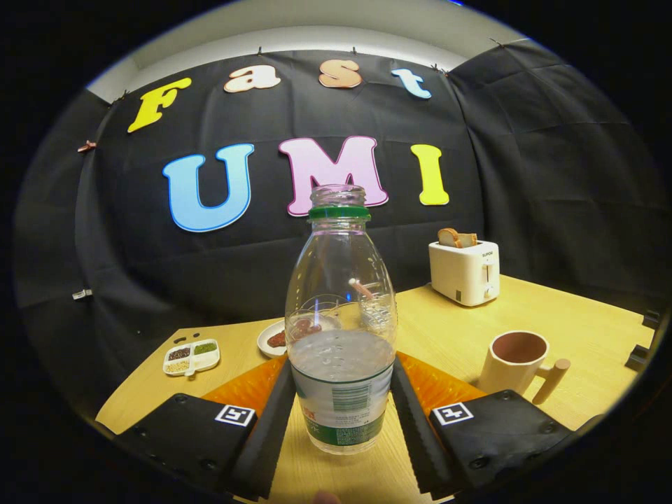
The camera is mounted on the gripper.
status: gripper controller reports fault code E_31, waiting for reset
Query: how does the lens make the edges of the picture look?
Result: dark and rounded, like a fisheye view
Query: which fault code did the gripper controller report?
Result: the gripper controller reported fault code E_31.
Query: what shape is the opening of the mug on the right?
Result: round
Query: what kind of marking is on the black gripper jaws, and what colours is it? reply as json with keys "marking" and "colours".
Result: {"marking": "square fiducial tag", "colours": ["black", "white"]}
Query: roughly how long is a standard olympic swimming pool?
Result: an olympic swimming pool is 50 metres long.
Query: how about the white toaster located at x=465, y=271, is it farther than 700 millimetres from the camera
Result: no
